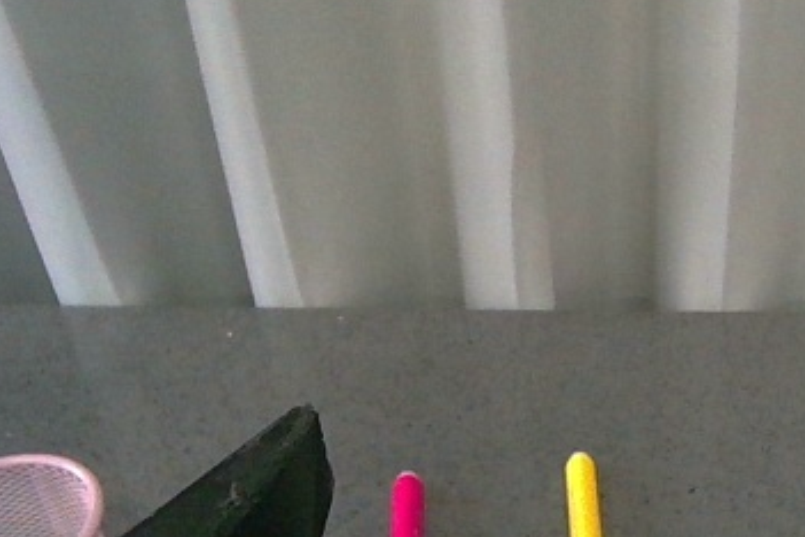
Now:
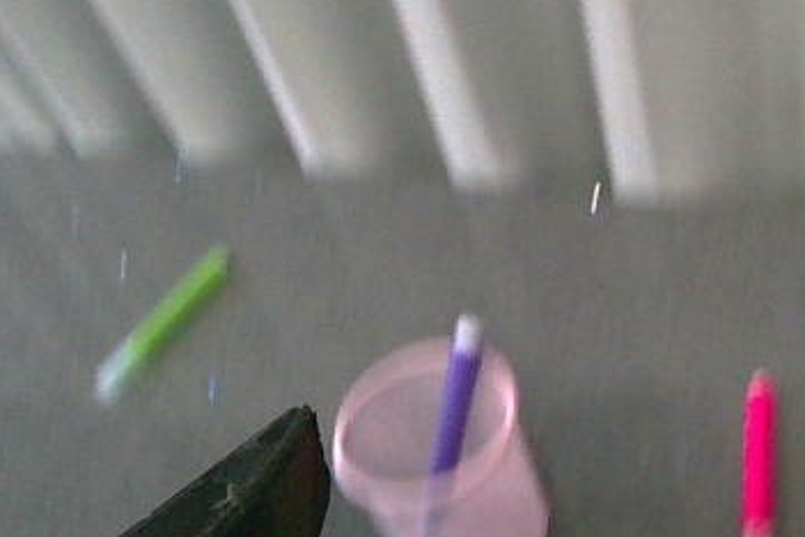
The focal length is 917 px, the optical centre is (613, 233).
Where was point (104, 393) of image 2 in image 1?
out of view
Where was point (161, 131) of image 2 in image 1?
out of view
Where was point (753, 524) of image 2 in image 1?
out of view
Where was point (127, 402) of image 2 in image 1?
out of view
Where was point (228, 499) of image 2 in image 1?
on the gripper
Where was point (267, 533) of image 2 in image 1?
on the gripper
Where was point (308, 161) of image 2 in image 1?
out of view
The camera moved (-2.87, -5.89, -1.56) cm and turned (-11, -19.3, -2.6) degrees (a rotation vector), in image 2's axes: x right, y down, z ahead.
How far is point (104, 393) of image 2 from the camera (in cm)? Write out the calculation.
Match in image 1: out of view, so can't triangulate
Estimated depth: about 62.9 cm
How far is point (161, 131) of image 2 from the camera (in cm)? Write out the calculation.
Match in image 1: out of view, so can't triangulate
Estimated depth: about 89.3 cm
